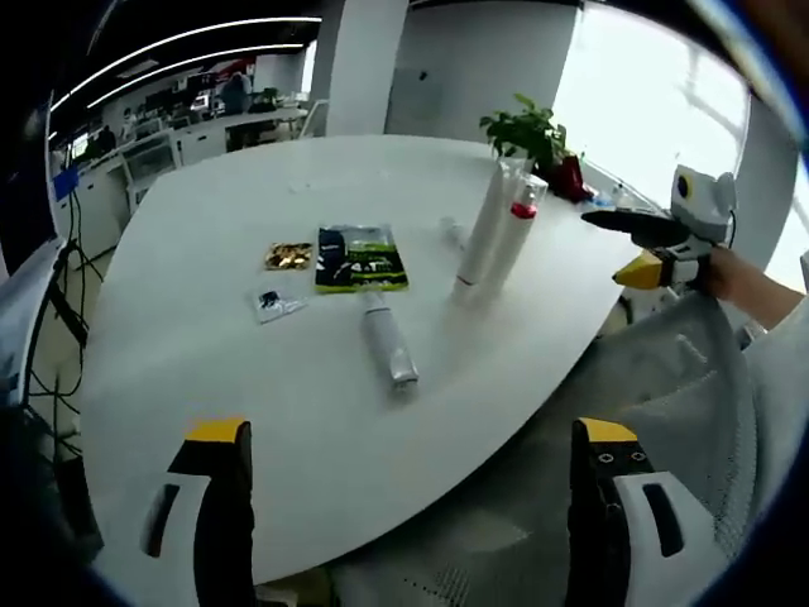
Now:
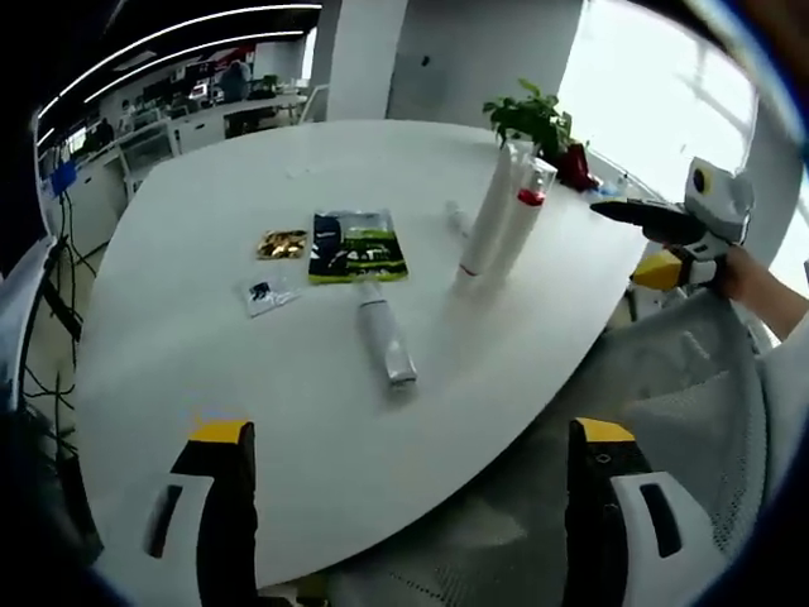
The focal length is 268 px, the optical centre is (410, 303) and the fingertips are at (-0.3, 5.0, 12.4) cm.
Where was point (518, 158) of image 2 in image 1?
[511, 174]
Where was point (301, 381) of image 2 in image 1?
[309, 383]
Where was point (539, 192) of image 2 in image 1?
[531, 206]
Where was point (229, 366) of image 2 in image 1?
[238, 369]
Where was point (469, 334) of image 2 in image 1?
[466, 341]
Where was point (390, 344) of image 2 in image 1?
[395, 350]
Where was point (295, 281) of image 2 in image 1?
[302, 290]
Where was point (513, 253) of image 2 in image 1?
[508, 264]
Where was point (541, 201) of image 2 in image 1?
[533, 214]
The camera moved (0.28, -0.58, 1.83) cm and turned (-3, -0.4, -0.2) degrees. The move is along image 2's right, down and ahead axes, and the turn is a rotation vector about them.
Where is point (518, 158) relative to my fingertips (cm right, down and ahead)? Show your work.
Match in image 1: (511, 174)
Lens distortion: too large to triangulate
Depth ≈ 20.4 cm
Right of the camera ≈ 9.9 cm
Down from the camera ≈ -13.2 cm
Offset = (right, down, depth) − fingertips = (9.9, -13.2, 20.4) − (-0.3, 5.0, 12.4) = (10.2, -18.2, 8.0) cm
Between the fingers? no
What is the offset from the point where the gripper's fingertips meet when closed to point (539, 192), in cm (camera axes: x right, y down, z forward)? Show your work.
Match in image 1: (531, 206)
Lens distortion: too large to triangulate
Depth ≈ 25.9 cm
Right of the camera ≈ 14.5 cm
Down from the camera ≈ -12.5 cm
Offset = (right, down, depth) − fingertips = (14.5, -12.5, 25.9) − (-0.3, 5.0, 12.4) = (14.8, -17.5, 13.5) cm
Between the fingers? no
